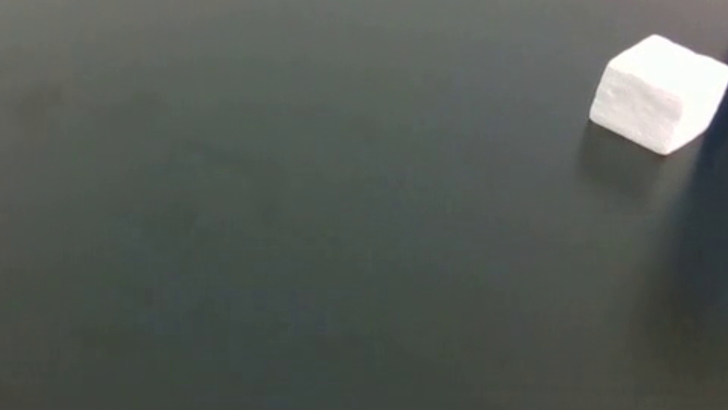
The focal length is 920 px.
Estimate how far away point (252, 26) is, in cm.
42.6
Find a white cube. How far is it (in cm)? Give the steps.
Pixel: (660, 93)
Endpoints: (605, 70), (712, 118)
Size in pixels = √((712 - 605)² + (118 - 70)²) = 117 px
True size ≈ 4.6 cm
Depth = focal length × true size / size in pixels = 920 × 4.6 / 117 = 36.2 cm
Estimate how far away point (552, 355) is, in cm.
26.9
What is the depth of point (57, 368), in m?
0.254
